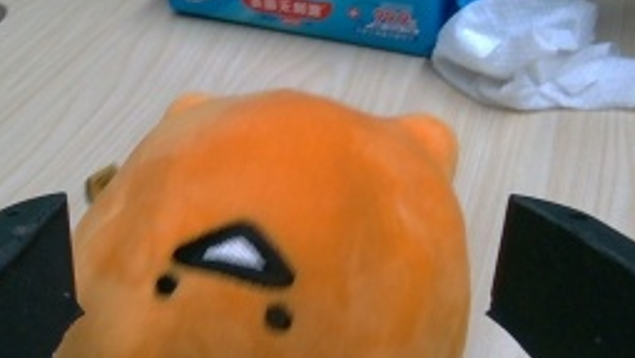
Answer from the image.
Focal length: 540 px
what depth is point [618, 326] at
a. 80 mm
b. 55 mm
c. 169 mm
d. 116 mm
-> a
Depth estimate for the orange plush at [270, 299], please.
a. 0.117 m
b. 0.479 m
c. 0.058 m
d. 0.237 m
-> a
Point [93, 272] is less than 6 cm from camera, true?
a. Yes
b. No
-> b
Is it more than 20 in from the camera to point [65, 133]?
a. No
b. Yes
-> a
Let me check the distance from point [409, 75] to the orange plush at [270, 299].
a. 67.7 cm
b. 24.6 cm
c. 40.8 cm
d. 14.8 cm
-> b
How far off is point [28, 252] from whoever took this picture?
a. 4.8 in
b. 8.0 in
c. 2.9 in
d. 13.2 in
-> c
